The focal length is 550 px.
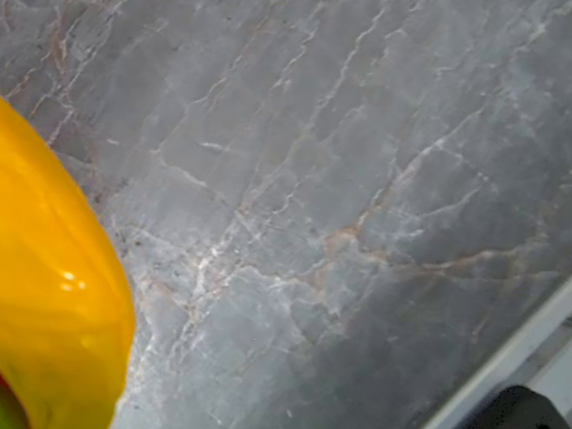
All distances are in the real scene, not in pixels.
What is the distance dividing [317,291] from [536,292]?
0.092m

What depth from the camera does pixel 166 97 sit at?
0.603 feet

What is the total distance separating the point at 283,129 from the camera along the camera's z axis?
0.678ft

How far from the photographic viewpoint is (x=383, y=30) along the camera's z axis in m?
0.221

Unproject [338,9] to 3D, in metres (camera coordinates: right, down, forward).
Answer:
(0.016, -0.068, 0.211)

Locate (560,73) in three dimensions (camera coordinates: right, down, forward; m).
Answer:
(0.094, -0.051, 0.259)

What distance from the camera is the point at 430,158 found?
0.776 ft

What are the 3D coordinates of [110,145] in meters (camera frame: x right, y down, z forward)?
(-0.057, -0.021, 0.176)

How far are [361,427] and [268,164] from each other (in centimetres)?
10.3

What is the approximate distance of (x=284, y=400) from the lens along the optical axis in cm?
22.1

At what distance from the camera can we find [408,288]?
0.240m

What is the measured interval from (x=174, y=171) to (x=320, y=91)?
2.35 inches

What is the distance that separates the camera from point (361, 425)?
23.8 centimetres

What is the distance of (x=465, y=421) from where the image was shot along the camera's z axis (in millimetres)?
253

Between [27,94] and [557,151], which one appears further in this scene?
[557,151]

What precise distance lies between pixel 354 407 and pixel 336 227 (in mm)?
66

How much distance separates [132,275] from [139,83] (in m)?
0.062

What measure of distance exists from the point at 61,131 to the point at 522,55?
175 mm

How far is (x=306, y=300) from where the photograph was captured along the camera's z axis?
22.0cm
